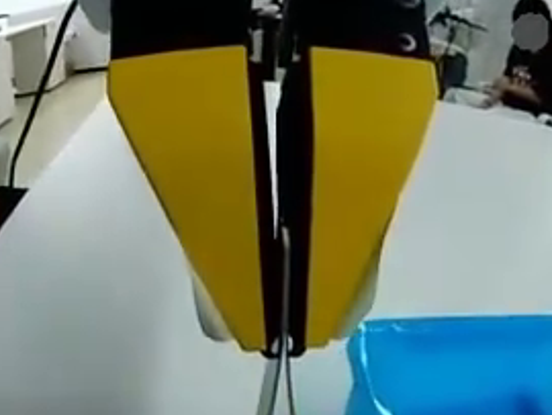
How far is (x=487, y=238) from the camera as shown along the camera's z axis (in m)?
0.319

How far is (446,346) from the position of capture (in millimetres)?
155

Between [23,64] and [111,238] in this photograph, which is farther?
[23,64]

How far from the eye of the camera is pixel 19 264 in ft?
0.825

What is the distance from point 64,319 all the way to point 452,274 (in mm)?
243

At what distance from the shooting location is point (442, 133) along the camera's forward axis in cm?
54.8

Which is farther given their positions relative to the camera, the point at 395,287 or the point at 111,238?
the point at 111,238

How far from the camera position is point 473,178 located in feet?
1.394

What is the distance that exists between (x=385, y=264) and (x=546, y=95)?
2.129 meters

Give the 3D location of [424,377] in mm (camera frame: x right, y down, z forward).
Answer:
(62, 68, 161)

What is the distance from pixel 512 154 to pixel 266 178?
566mm

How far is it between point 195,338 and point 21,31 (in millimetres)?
3954

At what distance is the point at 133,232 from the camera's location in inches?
11.38

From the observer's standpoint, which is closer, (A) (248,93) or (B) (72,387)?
(A) (248,93)

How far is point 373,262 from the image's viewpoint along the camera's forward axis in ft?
0.215

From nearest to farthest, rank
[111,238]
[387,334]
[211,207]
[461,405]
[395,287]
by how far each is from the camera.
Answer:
[211,207] → [387,334] → [461,405] → [395,287] → [111,238]

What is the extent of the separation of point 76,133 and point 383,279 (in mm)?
389

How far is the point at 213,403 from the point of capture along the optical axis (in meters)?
0.173

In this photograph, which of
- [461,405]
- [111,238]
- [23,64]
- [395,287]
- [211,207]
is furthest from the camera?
[23,64]

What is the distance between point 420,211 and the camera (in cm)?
34.4

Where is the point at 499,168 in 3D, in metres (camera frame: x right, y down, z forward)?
(0.263, -0.059, 0.468)

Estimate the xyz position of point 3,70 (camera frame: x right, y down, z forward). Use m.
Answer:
(-2.070, -1.201, 2.780)

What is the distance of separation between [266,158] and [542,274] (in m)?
0.303
